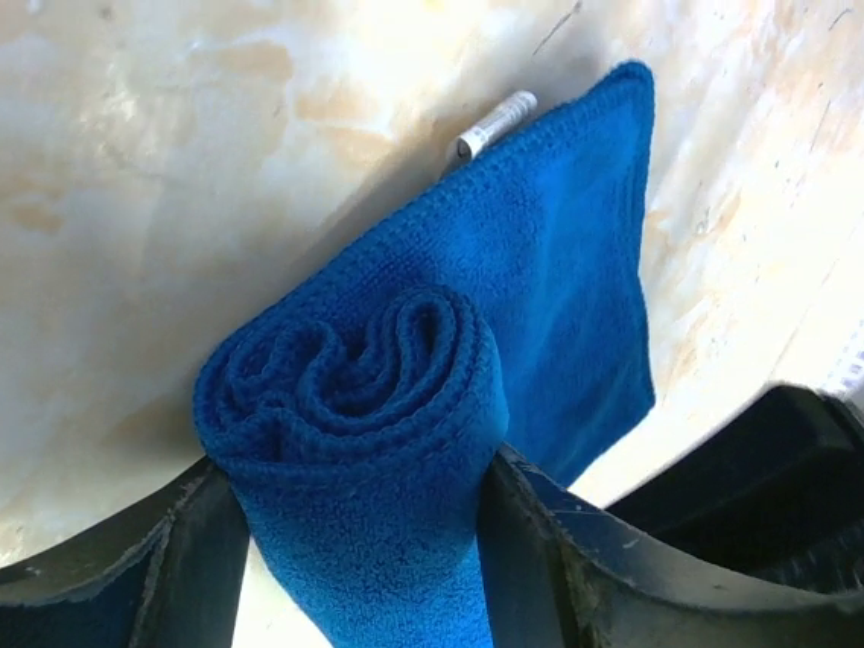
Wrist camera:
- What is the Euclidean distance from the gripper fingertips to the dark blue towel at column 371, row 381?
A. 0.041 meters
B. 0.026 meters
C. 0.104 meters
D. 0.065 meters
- B. 0.026 meters
